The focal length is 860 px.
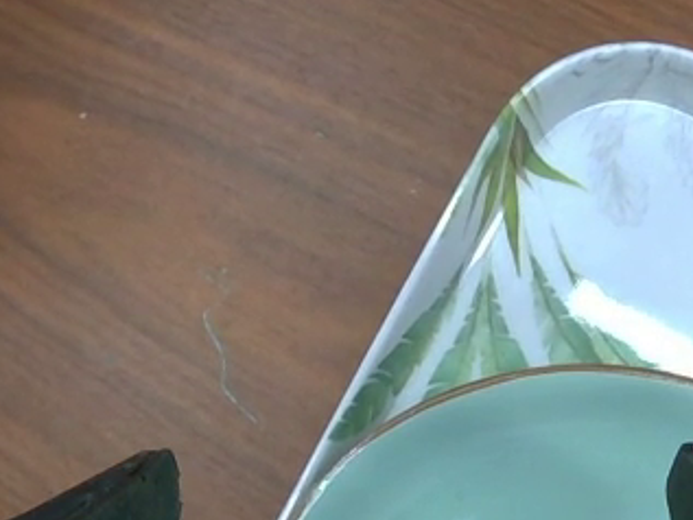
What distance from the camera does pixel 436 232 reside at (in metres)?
0.250

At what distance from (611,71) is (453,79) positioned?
50 mm

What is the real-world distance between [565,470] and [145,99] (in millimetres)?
182

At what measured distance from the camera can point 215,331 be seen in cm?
28.1

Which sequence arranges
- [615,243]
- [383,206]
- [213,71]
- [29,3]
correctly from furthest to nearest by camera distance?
[29,3] → [213,71] → [383,206] → [615,243]

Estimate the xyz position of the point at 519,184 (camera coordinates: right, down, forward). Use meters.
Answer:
(0.053, -0.023, 0.261)

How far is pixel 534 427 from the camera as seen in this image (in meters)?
0.229

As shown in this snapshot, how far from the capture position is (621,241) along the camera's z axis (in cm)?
25.1

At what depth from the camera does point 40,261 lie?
30.0 centimetres

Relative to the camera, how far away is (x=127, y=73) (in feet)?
0.997

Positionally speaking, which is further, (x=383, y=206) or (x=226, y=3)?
(x=226, y=3)

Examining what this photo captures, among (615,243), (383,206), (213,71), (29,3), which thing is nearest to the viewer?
(615,243)

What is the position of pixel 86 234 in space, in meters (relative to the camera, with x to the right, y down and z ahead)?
(-0.086, -0.008, 0.297)

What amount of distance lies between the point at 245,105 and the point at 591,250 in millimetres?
121

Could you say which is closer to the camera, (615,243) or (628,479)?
(628,479)

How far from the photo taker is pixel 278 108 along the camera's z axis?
0.289 meters

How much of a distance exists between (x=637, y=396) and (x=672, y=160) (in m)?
0.075

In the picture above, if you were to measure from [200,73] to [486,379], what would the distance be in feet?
0.470

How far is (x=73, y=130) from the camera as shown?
305mm

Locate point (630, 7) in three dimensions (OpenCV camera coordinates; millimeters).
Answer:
(88, -77, 267)

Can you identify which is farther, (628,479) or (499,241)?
(499,241)

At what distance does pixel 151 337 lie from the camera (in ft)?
0.936
